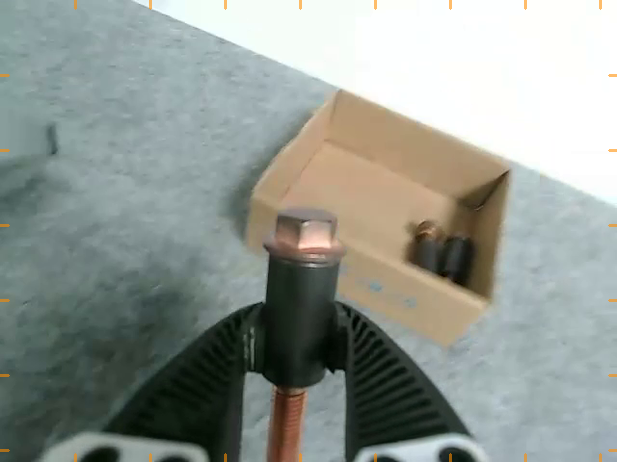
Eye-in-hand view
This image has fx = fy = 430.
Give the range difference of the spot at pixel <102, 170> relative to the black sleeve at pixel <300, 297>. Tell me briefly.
About 19.6 cm.
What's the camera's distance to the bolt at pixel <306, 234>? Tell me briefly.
Its depth is about 9.8 cm.
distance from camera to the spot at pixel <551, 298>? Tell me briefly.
Roughly 32.6 cm from the viewpoint.
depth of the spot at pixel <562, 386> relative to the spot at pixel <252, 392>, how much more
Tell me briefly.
The spot at pixel <562, 386> is farther by 4.8 cm.
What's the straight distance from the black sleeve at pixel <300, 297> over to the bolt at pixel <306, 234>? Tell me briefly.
The distance is about 1.8 cm.
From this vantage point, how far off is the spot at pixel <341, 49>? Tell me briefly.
42.3 cm.
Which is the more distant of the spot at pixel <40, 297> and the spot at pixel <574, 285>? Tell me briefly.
The spot at pixel <574, 285> lies farther out.
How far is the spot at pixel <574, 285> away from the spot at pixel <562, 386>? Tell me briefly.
Close to 9.7 cm.
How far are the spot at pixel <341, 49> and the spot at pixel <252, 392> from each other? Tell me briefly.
Estimated: 33.0 cm.
